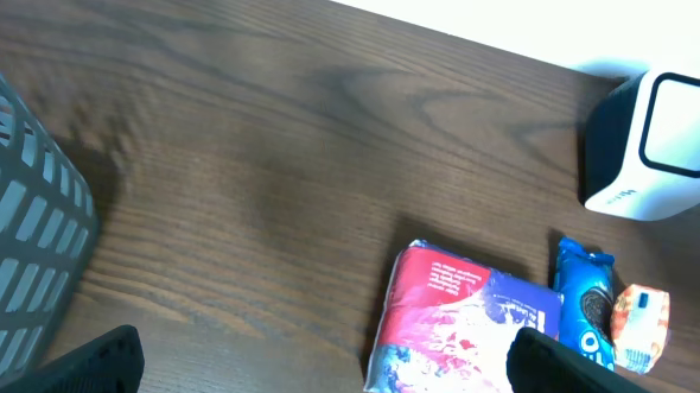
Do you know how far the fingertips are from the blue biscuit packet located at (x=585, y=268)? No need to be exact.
33 centimetres, roughly.
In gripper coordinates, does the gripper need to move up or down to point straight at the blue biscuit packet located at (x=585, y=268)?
The gripper should go down.
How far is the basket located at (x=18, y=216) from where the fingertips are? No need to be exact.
The gap is 22 centimetres.
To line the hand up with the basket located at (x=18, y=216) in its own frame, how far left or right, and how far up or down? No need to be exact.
You'd move 18 centimetres to the left and 3 centimetres down.
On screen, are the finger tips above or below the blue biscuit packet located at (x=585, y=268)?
The finger tips appear below the blue biscuit packet located at (x=585, y=268) in the photo.
